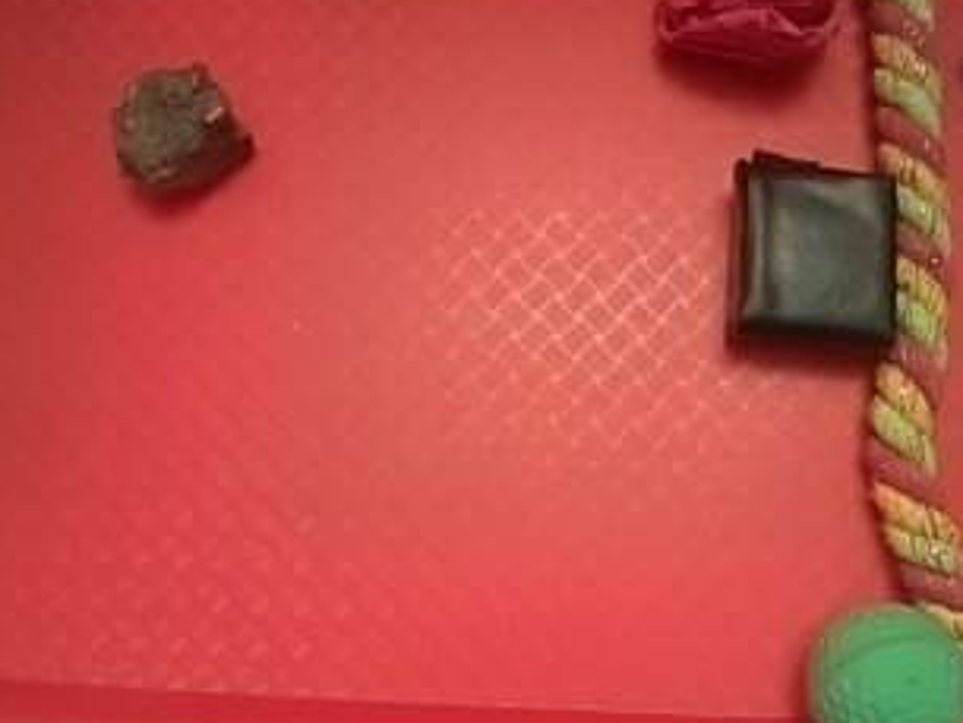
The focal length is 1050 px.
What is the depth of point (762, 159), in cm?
28.0
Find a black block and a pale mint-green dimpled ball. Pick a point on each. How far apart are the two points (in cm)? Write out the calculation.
Black block: pixel (816, 257), depth: about 27.6 cm
Pale mint-green dimpled ball: pixel (888, 680), depth: about 26.2 cm
Offset in the image plane: about 11.1 cm
Depth offset = 27.6 - 26.2 = 1.4 cm
Straight-line distance = sqrt(offset in the image plane^2 + depth offset^2) = sqrt(11.1^2 + 1.4^2) = 11.2 cm
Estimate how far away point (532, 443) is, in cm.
29.5
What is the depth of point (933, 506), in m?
0.280
